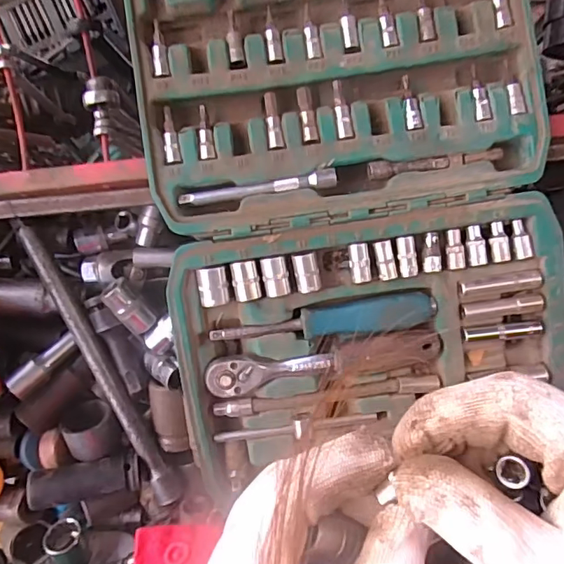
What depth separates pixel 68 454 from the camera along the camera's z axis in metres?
0.397

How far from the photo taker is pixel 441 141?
31.8cm

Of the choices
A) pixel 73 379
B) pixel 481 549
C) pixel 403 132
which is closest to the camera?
pixel 481 549

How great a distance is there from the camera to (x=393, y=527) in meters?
0.189

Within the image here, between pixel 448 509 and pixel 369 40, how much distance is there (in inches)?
10.78

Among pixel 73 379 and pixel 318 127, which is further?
pixel 73 379

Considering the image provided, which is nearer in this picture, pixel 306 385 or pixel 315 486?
pixel 315 486

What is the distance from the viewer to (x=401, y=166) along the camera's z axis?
1.047ft

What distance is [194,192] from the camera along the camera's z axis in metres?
0.326

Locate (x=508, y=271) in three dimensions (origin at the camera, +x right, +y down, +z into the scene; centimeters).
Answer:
(14.4, -0.6, 32.5)

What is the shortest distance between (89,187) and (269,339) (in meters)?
0.170

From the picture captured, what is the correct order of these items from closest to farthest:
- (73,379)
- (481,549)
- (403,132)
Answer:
(481,549) < (403,132) < (73,379)

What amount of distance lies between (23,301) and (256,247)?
198 millimetres

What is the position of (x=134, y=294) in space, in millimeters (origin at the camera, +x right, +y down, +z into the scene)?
(-108, 9, 372)

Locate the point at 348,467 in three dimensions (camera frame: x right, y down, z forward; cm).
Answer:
(2.5, 7.1, 19.5)

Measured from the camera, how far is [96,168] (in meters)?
0.365

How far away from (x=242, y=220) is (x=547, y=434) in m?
0.205

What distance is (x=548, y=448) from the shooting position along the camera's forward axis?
0.570 ft

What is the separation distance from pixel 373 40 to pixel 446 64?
5.1 centimetres

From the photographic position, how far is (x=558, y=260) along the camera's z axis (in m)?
0.320

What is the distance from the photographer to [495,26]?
0.320m

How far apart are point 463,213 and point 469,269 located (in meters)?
0.036

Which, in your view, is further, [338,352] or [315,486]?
[338,352]
